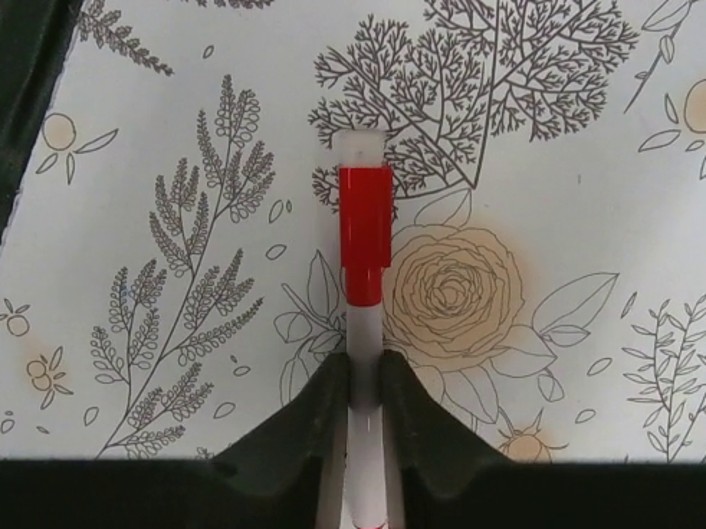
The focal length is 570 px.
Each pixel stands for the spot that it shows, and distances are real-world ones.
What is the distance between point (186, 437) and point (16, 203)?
7.5 centimetres

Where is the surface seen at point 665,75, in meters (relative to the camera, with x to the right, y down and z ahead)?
(0.075, -0.045, 0.134)

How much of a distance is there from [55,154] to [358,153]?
7.3 centimetres

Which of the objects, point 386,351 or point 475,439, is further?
point 386,351

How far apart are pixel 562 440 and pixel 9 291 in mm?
156

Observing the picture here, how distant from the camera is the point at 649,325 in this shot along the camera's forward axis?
0.492 ft

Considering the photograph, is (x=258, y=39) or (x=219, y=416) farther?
(x=219, y=416)

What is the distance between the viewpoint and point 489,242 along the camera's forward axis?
0.144 meters

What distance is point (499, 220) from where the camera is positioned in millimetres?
142

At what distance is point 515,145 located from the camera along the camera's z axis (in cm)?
13.8

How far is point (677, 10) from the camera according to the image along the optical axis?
13.1 cm

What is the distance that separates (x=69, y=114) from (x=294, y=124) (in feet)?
0.173

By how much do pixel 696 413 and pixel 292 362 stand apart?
11.6 centimetres

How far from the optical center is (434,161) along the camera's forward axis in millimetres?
139

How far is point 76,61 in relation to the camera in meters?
0.132

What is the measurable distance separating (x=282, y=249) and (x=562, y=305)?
0.247 feet

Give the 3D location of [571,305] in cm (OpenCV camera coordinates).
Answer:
(5.8, 1.1, 14.8)

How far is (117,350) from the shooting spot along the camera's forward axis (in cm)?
15.1

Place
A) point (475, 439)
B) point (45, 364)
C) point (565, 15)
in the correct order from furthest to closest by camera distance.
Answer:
point (45, 364), point (565, 15), point (475, 439)

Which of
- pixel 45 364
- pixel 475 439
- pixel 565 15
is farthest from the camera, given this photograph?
pixel 45 364

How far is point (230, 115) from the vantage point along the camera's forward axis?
0.136 m

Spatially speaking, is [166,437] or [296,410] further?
[166,437]

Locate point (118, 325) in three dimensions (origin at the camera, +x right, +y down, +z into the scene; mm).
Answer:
(-62, 16, 149)
